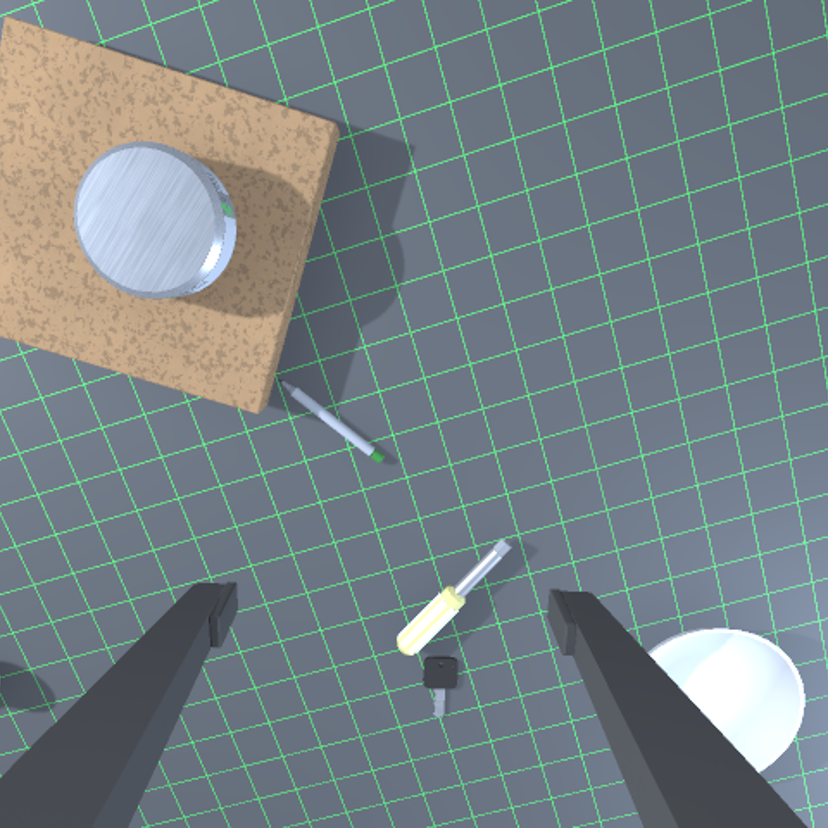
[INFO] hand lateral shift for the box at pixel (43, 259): 21.8 centimeters left
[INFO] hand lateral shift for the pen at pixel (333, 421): 4.3 centimeters left
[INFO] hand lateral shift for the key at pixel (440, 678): 3.4 centimeters right
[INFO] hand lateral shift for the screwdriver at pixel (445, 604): 3.5 centimeters right
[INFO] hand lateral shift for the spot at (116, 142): 16.7 centimeters left
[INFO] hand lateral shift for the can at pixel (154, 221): 13.5 centimeters left
